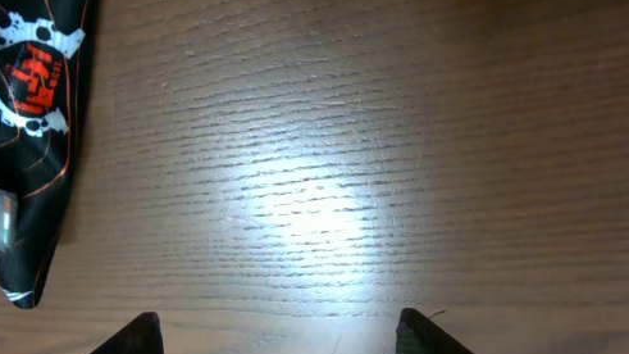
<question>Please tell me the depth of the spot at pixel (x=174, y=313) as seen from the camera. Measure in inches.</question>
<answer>8.7in, roughly.</answer>
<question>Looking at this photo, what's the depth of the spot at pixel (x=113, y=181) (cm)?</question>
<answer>About 18.5cm from the camera.</answer>
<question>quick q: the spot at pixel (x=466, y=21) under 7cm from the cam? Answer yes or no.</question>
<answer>No</answer>
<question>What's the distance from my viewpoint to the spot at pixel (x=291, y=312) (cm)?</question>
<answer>21.3cm.</answer>
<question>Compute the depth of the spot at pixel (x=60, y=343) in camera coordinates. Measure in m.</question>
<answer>Its depth is about 0.245m.</answer>
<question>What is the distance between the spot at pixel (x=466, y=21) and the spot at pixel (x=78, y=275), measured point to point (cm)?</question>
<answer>I'd say 22.0cm.</answer>
